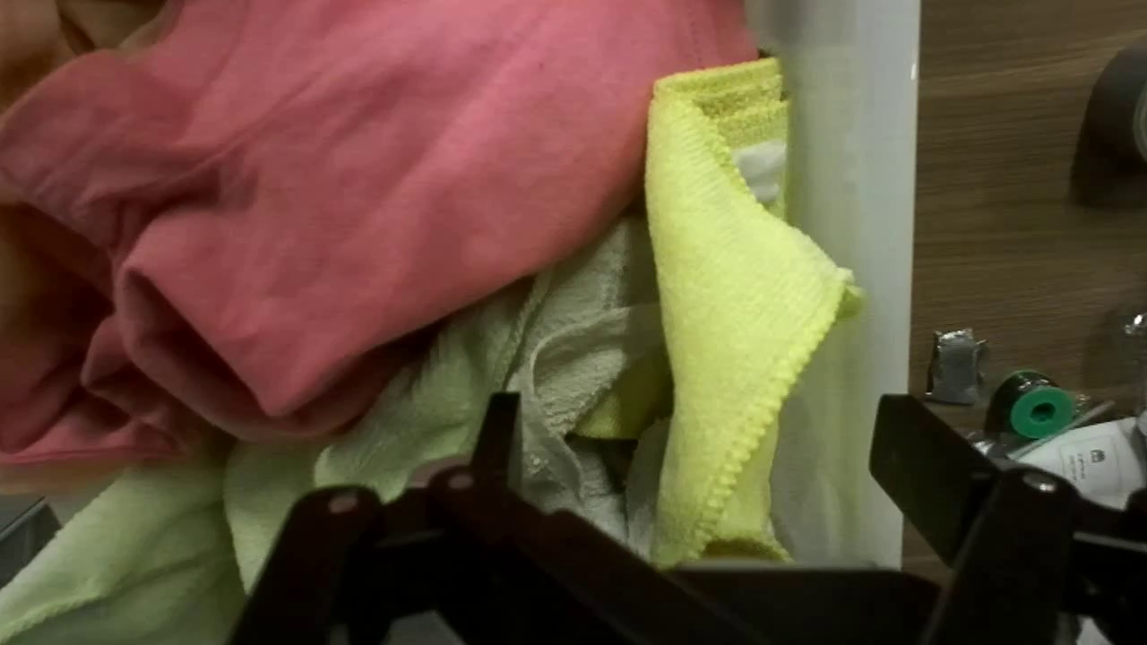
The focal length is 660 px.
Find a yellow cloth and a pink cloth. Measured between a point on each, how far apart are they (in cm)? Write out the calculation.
Yellow cloth: at (754, 288), depth ≈ 14.6 cm
Pink cloth: at (340, 159), depth ≈ 14.7 cm
Difference across the image ≈ 9.7 cm
Depth difference = 14.7 − 14.6 = 0.1 cm
Straight-line distance = √(difference across the image² + depth difference²) = √(9.7² + 0.1²) = 9.7 cm
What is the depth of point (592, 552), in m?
0.089
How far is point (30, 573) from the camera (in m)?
0.180
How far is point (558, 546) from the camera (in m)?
0.090
